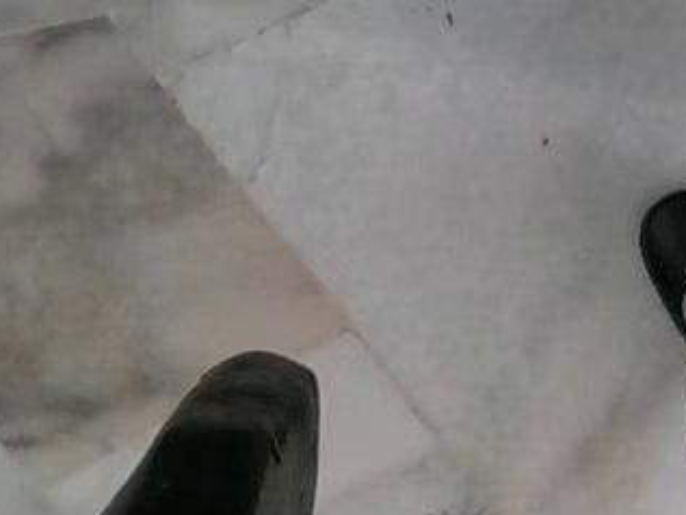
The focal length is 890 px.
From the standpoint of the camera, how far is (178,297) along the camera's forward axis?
680 mm

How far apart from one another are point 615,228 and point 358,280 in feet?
0.62

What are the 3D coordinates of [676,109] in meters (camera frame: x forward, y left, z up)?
(0.577, -0.226, 0.100)

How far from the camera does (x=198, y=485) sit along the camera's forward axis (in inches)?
2.79

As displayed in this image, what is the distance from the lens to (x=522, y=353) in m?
0.62

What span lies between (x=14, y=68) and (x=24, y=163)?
69 mm

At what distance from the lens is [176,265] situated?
26.67 inches

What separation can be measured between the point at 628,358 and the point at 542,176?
5.63 inches

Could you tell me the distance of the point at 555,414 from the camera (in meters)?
0.62

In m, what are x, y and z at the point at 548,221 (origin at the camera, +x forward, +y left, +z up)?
(0.606, -0.146, 0.025)

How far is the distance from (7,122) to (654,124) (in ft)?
1.55

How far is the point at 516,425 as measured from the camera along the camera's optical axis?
62.8cm

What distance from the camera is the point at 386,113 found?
2.048 ft

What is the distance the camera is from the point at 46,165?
69.3 centimetres

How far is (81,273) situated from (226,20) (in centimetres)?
22.1

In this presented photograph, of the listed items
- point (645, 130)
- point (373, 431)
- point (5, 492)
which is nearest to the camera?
point (645, 130)

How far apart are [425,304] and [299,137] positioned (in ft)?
0.49

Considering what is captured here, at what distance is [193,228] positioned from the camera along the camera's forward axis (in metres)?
0.67

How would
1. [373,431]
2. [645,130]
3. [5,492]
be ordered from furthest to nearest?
[5,492]
[373,431]
[645,130]

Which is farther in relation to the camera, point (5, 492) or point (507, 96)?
point (5, 492)

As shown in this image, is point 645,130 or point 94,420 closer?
point 645,130

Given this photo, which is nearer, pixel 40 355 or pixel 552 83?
pixel 552 83

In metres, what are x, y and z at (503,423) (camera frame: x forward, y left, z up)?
(0.630, -0.120, -0.122)
